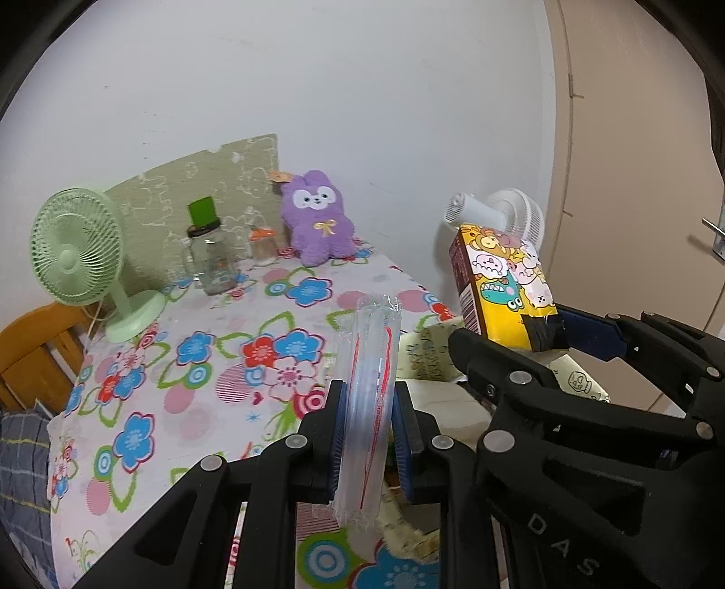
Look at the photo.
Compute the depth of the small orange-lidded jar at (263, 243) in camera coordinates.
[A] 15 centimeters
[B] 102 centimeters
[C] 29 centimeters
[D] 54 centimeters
D
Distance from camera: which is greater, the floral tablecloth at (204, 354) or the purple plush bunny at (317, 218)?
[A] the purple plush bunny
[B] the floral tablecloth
A
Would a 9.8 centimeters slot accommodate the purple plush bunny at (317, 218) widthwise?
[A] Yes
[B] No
B
